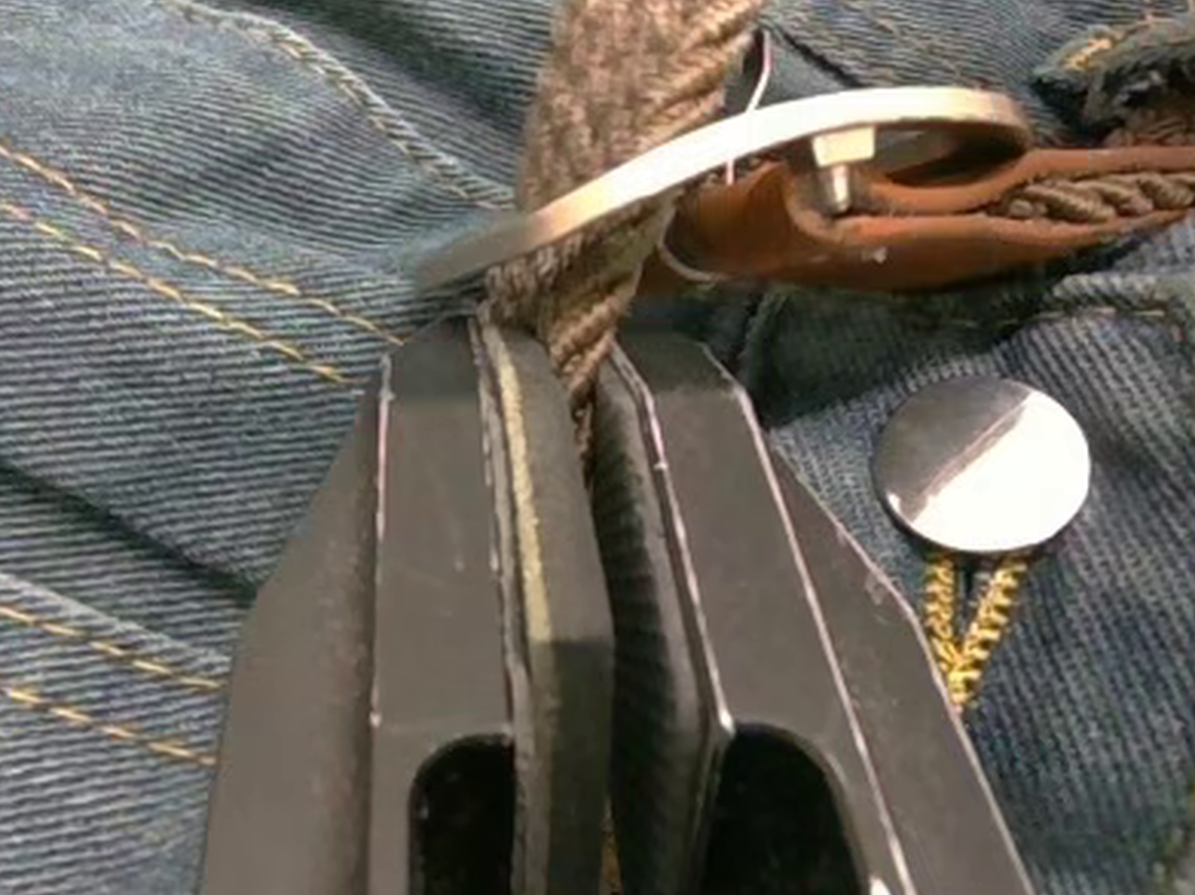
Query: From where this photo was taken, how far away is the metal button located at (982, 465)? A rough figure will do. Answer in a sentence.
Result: The z-distance from the camera to the metal button located at (982, 465) is 0.09 m.
